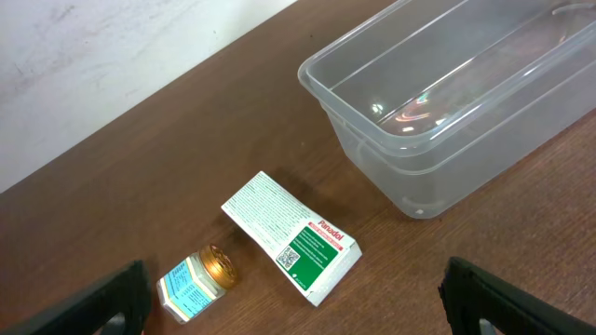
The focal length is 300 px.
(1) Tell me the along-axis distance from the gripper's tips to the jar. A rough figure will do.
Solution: 4 inches.
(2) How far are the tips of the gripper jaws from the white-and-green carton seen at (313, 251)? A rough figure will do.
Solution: 5 inches.
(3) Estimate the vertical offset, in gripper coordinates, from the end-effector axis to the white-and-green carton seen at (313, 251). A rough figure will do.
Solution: 3 inches down.
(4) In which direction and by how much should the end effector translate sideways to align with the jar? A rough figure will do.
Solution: 3 inches to the left.
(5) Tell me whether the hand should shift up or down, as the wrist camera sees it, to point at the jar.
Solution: Down.
